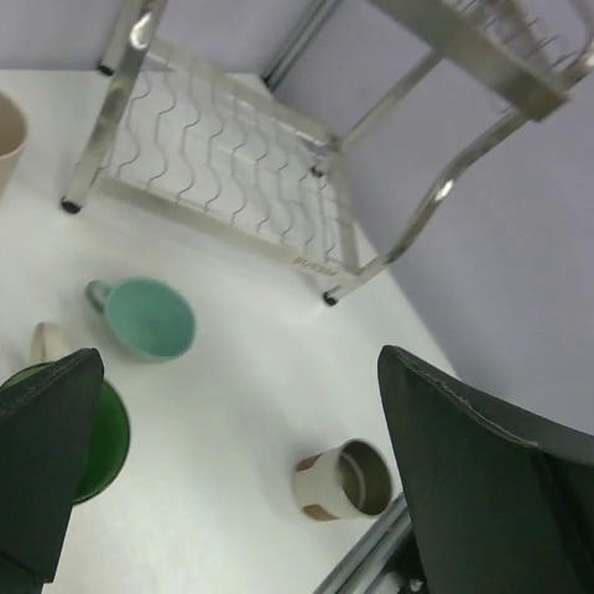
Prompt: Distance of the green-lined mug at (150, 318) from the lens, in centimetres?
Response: ~52.1 centimetres.

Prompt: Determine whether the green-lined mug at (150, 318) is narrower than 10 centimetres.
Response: Yes.

